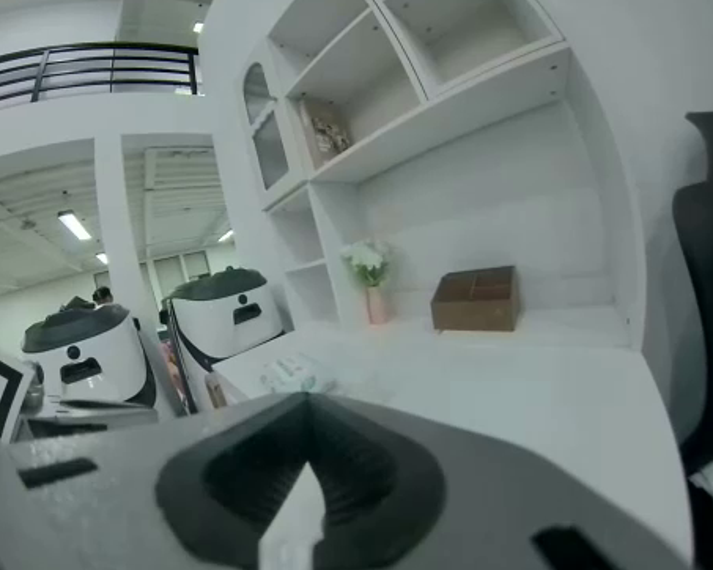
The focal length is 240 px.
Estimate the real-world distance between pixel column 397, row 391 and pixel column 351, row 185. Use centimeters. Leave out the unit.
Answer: 69.1
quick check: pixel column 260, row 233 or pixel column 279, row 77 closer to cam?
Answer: pixel column 279, row 77
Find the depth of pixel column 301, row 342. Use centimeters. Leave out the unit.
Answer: 76.6
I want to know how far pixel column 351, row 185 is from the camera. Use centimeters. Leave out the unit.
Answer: 82.0
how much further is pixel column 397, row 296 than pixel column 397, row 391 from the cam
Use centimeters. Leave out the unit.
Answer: 45.3
